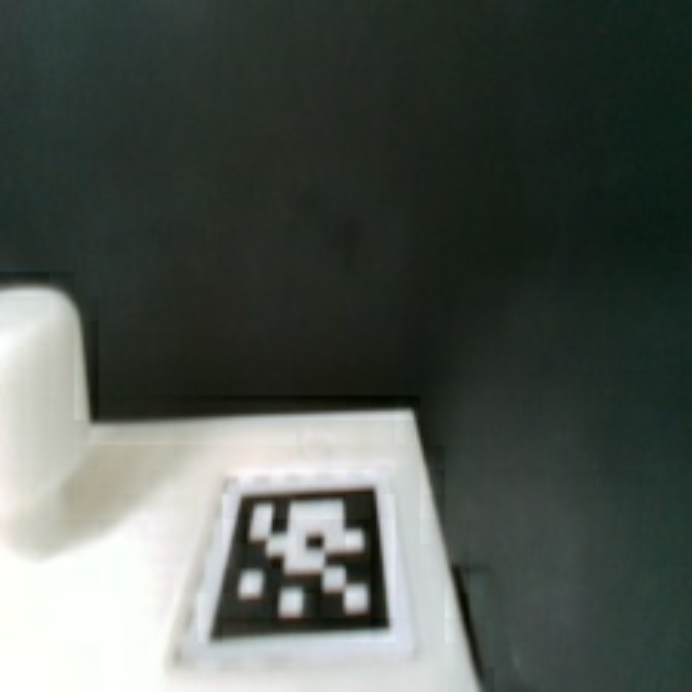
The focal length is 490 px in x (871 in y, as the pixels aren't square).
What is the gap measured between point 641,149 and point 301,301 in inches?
2.61

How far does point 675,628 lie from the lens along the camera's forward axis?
0.355 ft

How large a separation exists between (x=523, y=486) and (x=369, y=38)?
6.0cm

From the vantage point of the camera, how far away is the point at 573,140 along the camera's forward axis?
0.300ft

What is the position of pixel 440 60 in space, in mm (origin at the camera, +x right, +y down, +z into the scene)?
(16, -29, 89)

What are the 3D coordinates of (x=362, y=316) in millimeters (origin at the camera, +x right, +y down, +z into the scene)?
(2, -3, 96)

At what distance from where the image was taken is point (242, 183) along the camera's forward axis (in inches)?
3.61

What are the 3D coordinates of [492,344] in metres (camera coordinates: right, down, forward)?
(0.028, 0.000, 0.097)

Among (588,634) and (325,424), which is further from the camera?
(588,634)

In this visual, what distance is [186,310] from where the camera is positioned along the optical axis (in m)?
0.10

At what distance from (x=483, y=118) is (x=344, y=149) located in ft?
0.09

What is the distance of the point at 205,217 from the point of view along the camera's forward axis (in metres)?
0.09

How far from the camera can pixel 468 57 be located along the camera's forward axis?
8.9 cm

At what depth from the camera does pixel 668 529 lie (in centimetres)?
10.4

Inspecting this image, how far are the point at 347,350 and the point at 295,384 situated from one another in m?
0.01

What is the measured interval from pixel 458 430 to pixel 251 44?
5.8 cm

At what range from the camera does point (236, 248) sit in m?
0.09

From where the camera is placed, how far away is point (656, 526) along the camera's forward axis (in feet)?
0.34

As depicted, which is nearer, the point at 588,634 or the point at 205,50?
the point at 205,50

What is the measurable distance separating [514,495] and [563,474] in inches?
0.41
